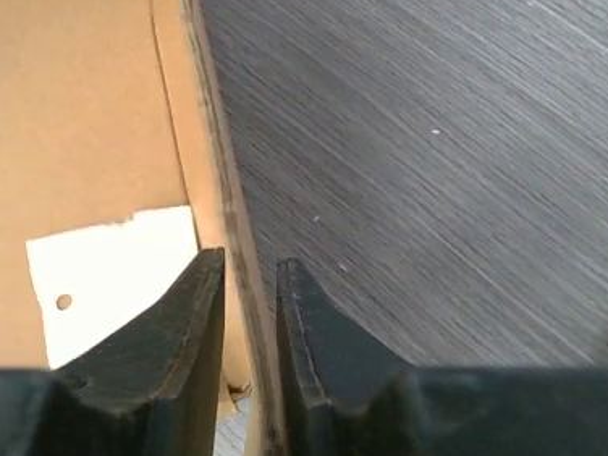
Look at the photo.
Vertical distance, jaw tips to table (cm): 10
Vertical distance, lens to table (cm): 25
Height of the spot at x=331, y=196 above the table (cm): 0
